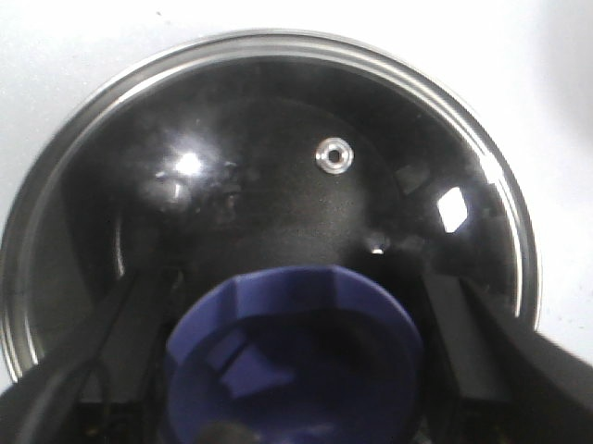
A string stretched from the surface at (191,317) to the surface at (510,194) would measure 11.2 centimeters.
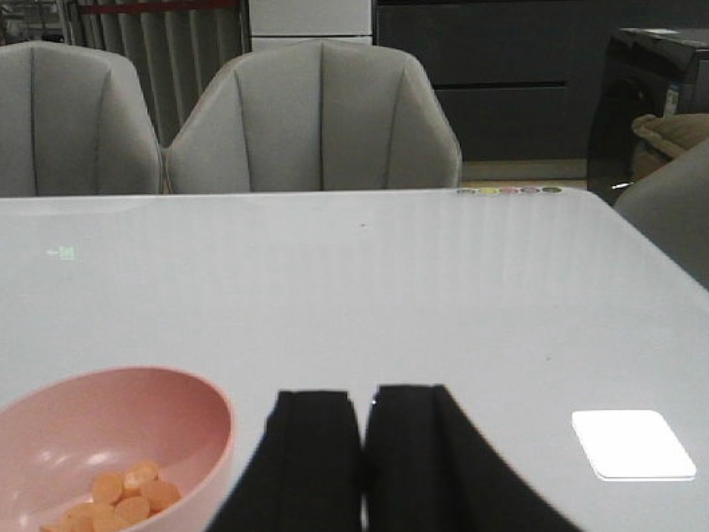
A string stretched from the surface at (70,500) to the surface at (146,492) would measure 4.1 centimeters.
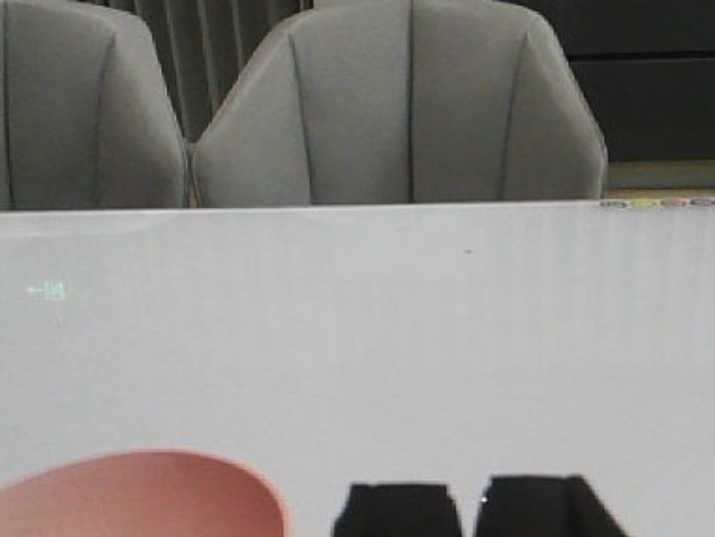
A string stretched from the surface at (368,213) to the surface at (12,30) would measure 60.0 centimeters.
